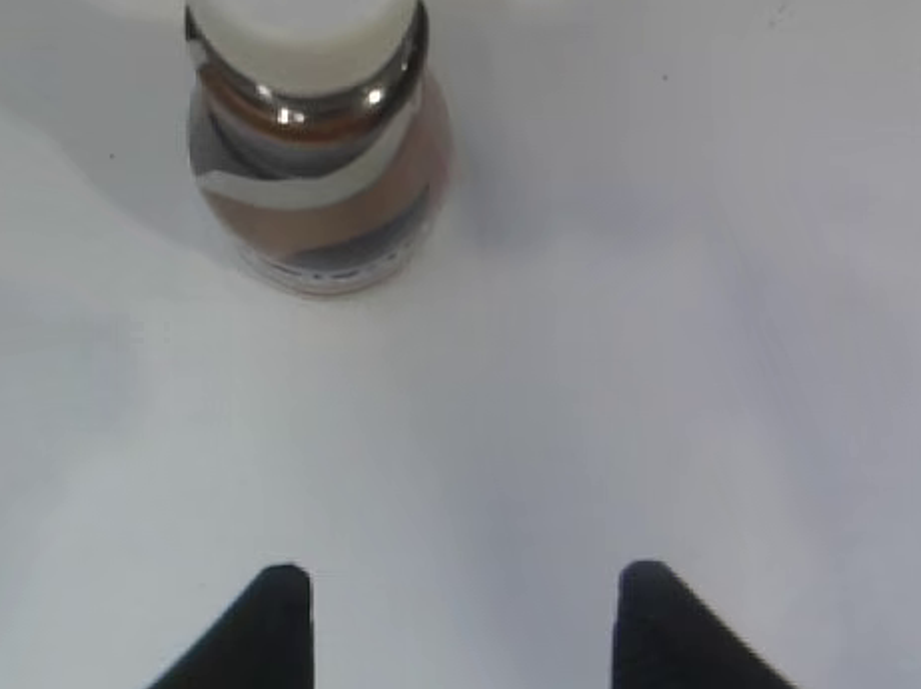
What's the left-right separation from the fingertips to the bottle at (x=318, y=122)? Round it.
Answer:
Left: 2cm.
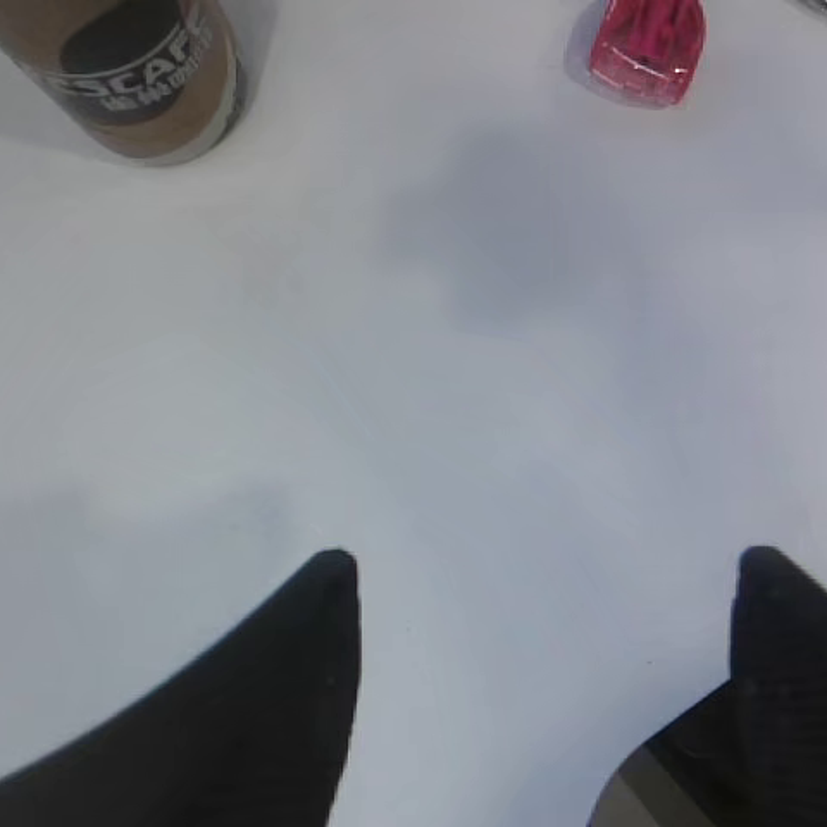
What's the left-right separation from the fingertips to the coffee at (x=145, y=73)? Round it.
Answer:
Left: 11cm.
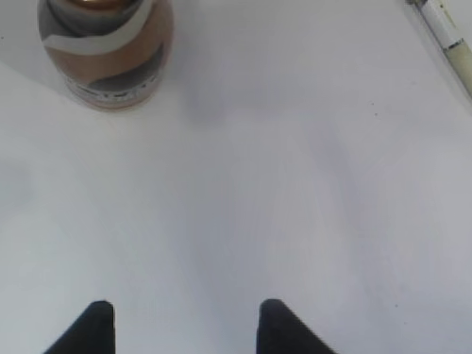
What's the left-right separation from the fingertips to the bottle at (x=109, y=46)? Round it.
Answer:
Left: 3cm.
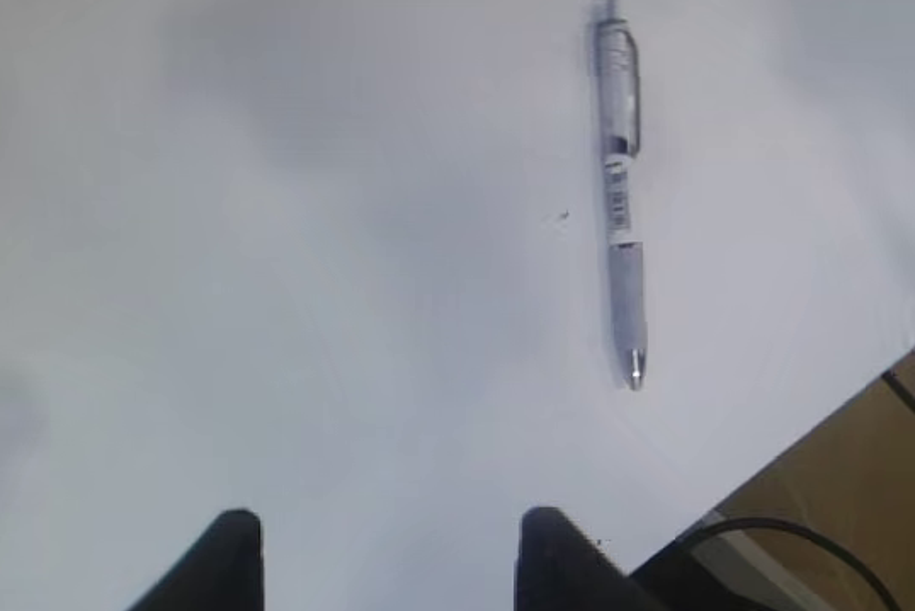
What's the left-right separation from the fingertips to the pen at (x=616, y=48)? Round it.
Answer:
Right: 9cm.
